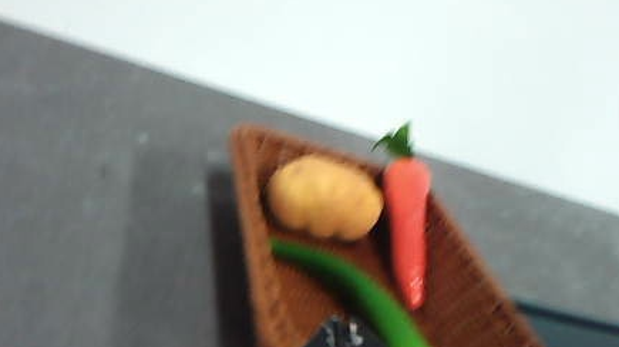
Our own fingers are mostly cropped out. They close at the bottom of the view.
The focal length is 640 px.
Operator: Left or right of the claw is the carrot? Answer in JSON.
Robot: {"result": "right"}
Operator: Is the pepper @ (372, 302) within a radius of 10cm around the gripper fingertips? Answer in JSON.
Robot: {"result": false}
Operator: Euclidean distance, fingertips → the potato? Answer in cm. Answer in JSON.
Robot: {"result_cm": 35.6}
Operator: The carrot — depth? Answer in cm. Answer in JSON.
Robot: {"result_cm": 54.4}
